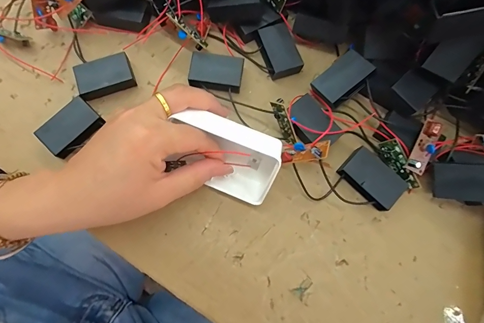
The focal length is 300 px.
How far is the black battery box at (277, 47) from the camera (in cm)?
28.5
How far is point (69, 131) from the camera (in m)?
0.25
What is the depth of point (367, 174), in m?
0.24
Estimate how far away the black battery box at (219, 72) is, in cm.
27.7
